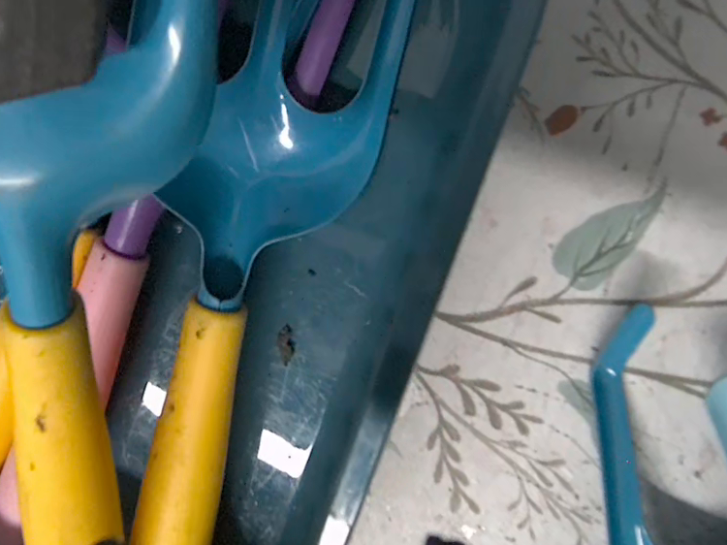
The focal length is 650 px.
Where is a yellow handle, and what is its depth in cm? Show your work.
Pixel: (173, 524)
Endpoints: (145, 472), (221, 487)
Span in the image = sqrt((221 - 145)^2 + (487 - 472)^2) = 77 px
Actual span ≈ 2.1 cm
Depth = focal length * actual span / span in the image = 650 * 2.1 / 77 = 17.7 cm
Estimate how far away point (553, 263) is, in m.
0.174
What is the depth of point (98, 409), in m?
0.138
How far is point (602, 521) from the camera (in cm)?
17.7
